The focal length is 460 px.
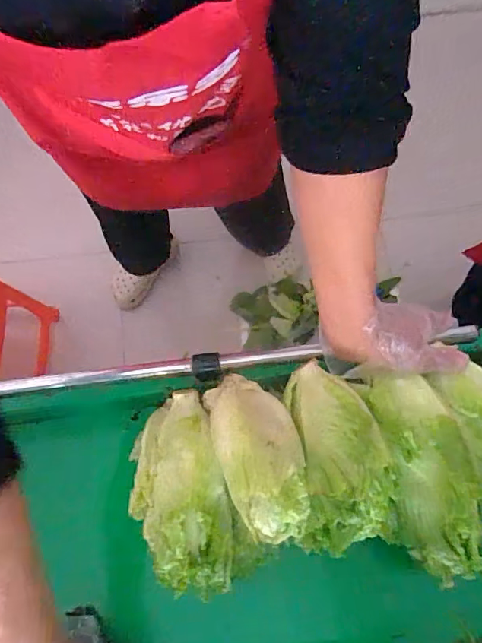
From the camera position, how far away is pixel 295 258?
4.441 feet

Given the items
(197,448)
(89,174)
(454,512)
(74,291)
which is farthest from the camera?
(74,291)

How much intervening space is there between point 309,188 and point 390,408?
220 mm

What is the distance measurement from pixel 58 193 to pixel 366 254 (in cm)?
109.4

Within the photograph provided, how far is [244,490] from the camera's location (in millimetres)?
393

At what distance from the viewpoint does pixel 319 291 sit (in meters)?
0.438

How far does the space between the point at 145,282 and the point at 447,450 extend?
1017 mm

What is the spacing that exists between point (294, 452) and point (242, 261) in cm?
97.6

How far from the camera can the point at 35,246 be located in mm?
1227

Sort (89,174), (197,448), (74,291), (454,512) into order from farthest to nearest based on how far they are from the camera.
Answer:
(74,291) → (89,174) → (197,448) → (454,512)

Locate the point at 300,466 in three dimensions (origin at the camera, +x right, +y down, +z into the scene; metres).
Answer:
(0.054, 0.132, 0.415)

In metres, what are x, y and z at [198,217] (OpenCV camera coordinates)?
(-0.125, -0.308, 1.355)

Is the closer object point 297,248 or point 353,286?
point 353,286

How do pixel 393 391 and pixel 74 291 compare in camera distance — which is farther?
pixel 74 291

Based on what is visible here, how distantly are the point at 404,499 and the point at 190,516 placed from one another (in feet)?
0.651

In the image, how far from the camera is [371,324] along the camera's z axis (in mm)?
423

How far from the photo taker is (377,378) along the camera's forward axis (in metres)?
0.467

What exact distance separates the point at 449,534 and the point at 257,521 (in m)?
0.166

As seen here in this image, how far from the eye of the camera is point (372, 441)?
0.411 m

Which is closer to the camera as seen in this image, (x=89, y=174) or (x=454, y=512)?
(x=454, y=512)

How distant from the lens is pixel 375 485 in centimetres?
39.4

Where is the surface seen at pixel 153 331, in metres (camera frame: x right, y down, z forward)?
(-0.251, 0.027, 1.318)

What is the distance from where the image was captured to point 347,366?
1.482 ft
